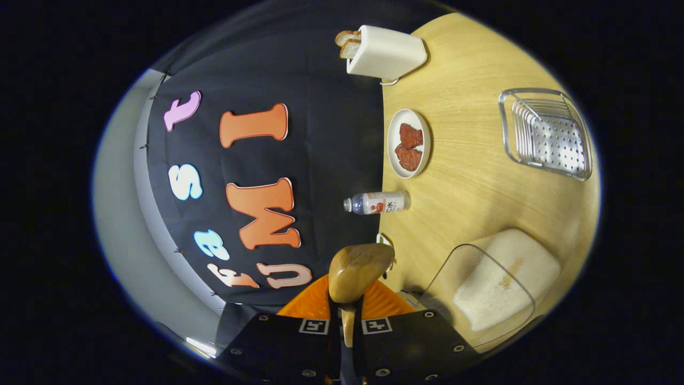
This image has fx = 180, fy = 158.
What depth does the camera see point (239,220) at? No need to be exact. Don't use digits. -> sixty-eight centimetres
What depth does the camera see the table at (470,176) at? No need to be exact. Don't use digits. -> twenty-three centimetres
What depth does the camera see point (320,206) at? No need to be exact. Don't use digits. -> seventy-four centimetres
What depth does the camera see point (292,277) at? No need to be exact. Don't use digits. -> eighty-one centimetres
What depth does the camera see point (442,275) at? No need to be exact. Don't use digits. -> thirty-one centimetres
